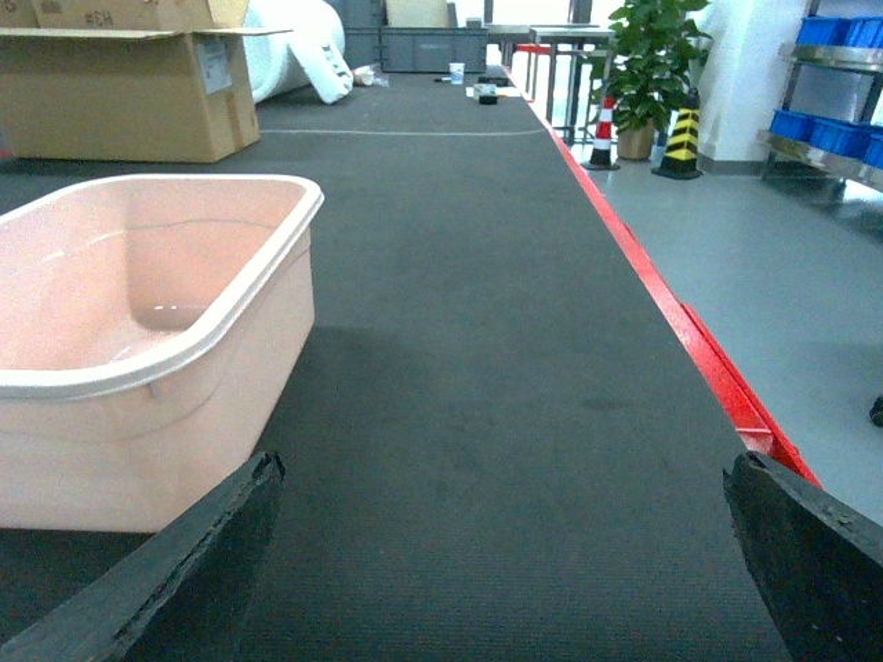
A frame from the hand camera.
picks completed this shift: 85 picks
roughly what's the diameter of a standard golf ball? A standard golf ball is about 43 mm across.
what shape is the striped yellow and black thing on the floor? roughly a cone
find the forward offset of the box at column 140, row 415 from the fingertips along the gripper's pointing direction
Give it in centimeters. roughly 14 centimetres
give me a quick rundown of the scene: A long dark work surface with a red edge runs away from the camera, with an empty pale pink bin at the left and cardboard boxes behind it. A grey floor runs along the right, with striped cones, a leafy plant and shelves of blue bins further back. Two dark gripper fingers show at the bottom corners.
Does aligning the hand with the box at column 140, row 415 involve moving right? no
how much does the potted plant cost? can't tell from a photo
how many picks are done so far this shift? 85 picks have been completed this shift.
